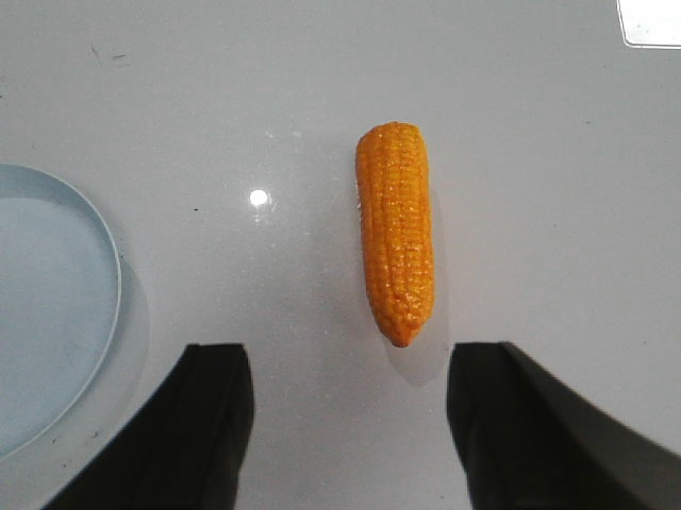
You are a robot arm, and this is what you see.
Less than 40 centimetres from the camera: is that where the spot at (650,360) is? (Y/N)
Y

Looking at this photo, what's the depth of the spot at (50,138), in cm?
38.4 centimetres

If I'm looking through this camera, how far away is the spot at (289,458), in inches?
11.1 inches

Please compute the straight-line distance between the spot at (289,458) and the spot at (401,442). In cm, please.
6.0 centimetres

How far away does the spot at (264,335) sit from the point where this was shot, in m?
0.311 metres

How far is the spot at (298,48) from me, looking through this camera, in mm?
407 millimetres

